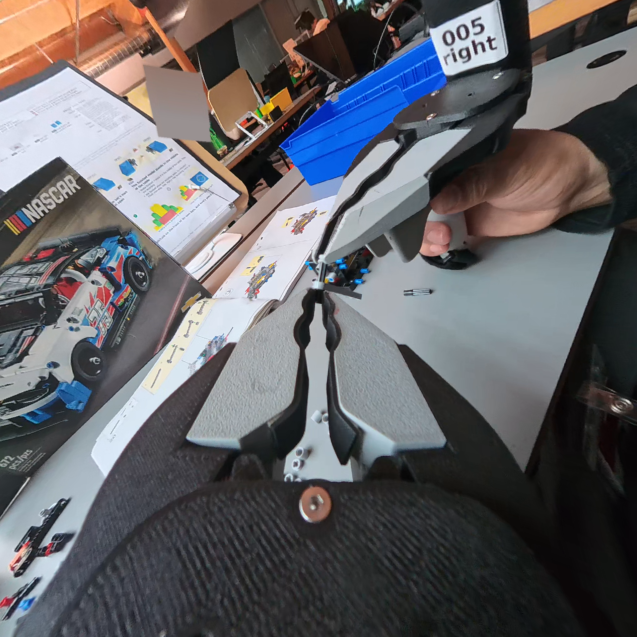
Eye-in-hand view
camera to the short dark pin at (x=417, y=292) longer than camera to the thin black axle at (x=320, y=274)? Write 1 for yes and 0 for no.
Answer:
1
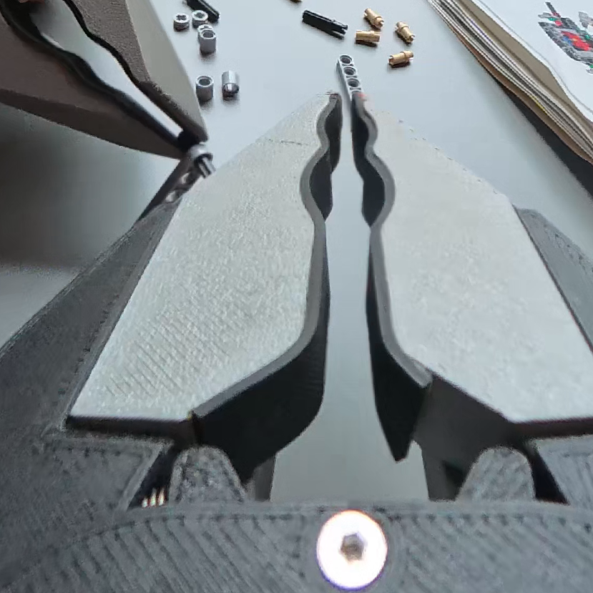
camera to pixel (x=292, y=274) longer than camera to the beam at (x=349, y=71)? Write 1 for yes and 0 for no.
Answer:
0
